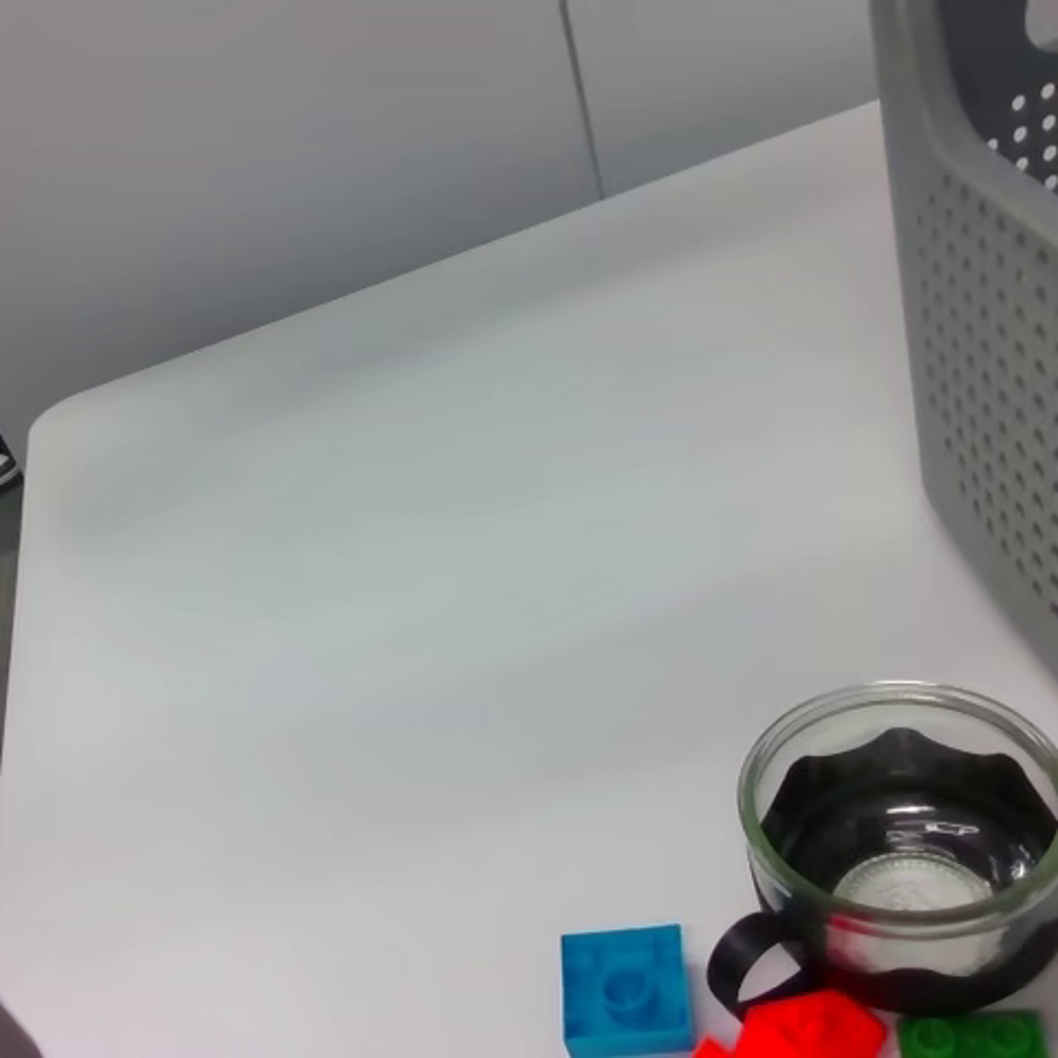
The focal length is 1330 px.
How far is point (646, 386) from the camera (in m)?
0.571
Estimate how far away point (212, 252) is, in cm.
76.6
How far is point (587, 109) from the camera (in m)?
0.739
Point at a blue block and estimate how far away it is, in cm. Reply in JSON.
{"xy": [624, 979], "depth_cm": 34.7}
